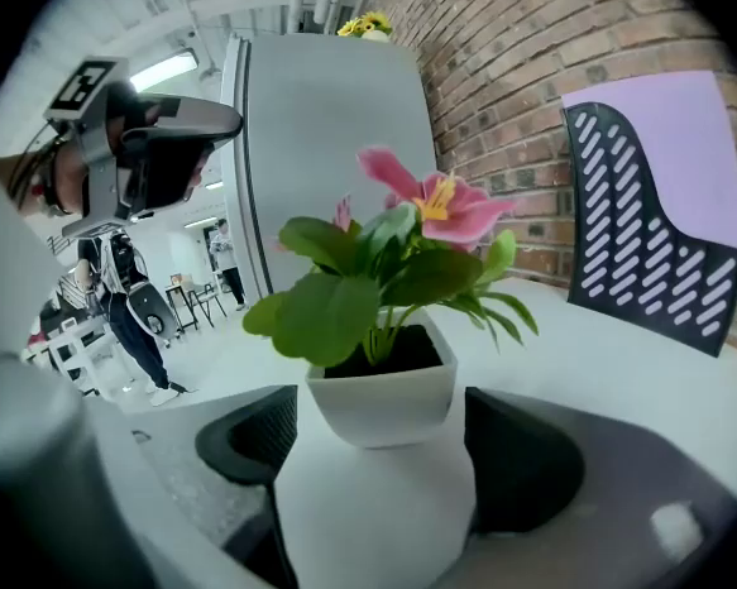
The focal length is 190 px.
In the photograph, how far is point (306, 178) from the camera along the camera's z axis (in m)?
0.386

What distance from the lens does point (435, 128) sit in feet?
1.622

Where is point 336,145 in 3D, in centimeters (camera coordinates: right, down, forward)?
(-7.7, -35.2, 38.4)

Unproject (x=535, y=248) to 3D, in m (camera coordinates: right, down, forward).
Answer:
(0.366, -0.102, 0.331)

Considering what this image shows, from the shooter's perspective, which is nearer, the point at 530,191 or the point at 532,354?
the point at 532,354

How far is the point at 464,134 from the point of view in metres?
0.406

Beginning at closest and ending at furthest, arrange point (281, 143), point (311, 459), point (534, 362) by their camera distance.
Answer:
point (311, 459) < point (534, 362) < point (281, 143)

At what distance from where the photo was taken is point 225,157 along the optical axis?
30.8cm

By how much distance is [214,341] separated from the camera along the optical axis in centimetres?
202.8

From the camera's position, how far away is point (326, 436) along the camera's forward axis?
0.152m

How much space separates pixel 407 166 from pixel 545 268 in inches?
16.52

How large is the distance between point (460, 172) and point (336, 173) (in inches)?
14.18

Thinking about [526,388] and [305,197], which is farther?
[305,197]

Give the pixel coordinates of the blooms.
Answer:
(429, 206)

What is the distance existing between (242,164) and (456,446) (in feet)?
1.879

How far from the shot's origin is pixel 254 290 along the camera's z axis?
40.3cm

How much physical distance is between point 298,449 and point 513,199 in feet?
1.896

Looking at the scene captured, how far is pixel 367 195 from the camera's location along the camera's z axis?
439 millimetres
